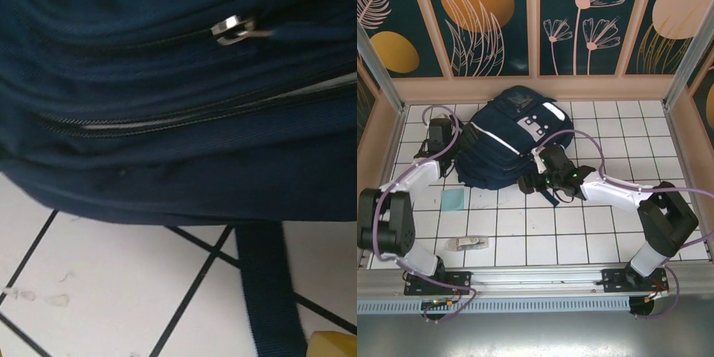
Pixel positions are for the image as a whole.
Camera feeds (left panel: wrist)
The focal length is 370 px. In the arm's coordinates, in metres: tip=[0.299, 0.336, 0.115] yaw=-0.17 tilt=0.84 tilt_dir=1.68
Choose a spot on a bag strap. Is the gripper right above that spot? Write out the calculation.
Bag strap: at (276, 336)
Spot straight below the gripper: (212, 349)
Gap right in the picture ≈ 0.032 m
Gap up in the picture ≈ 0.004 m
Picture right, in the arm's axes = (cos(yaw), sin(yaw)) = (cos(-0.17), sin(-0.17)) = (0.986, -0.169)
Picture up, in the arm's axes = (-sin(yaw), cos(yaw)) = (0.169, 0.986)
Move = gap right × picture right + gap up × picture up = 0.032 × (0.986, -0.169) + 0.004 × (0.169, 0.986) = (0.032, -0.001) m
Goal = tip + move = (0.299, 0.336) + (0.032, -0.001) = (0.331, 0.335) m
Length of the move = √(0.032² + (-0.001)²) = 0.032 m
Lined up (within 0.02 m)? 0.032 ≥ 0.02, so no
